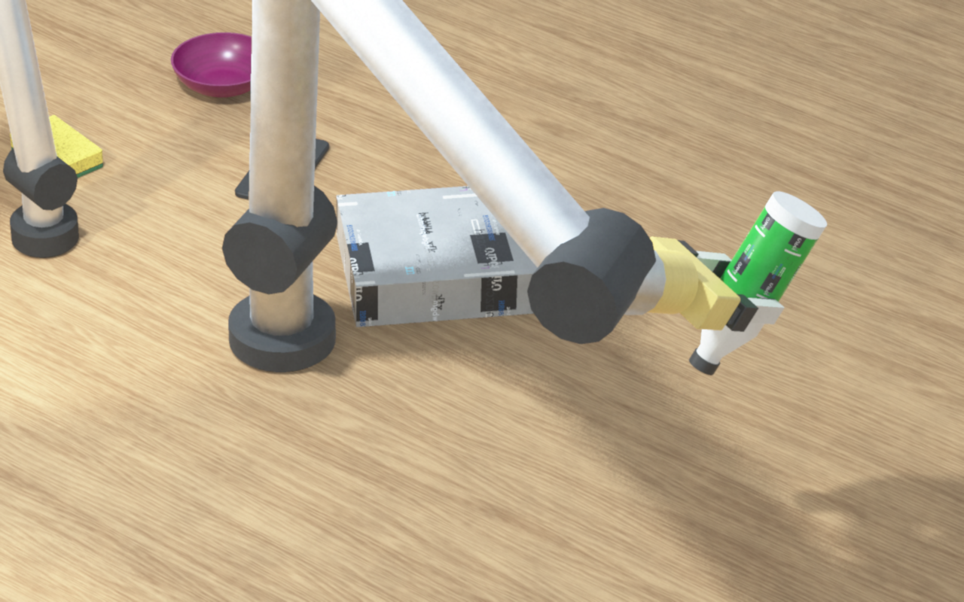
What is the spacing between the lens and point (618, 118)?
12.067 feet

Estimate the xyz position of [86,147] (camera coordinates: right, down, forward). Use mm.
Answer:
(-481, -187, 3545)

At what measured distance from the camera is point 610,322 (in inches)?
107.26

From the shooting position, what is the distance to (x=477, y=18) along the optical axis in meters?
3.870

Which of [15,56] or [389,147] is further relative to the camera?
[389,147]

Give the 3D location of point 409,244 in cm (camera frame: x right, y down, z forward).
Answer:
(-8.3, -6.4, 334.1)

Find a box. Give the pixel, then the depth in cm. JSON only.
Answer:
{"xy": [428, 257], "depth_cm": 332.1}

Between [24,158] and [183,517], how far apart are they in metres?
0.536

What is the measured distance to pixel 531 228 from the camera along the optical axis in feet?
9.065

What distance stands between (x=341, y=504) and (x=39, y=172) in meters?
0.582

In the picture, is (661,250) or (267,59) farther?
(267,59)

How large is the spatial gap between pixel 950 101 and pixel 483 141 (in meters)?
1.113

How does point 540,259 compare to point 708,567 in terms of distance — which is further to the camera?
point 708,567

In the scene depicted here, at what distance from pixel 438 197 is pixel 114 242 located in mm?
387

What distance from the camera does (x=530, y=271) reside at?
3305 mm

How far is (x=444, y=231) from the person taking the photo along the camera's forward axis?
11.039ft

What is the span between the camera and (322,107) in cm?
368.1

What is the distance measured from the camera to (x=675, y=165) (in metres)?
3.594
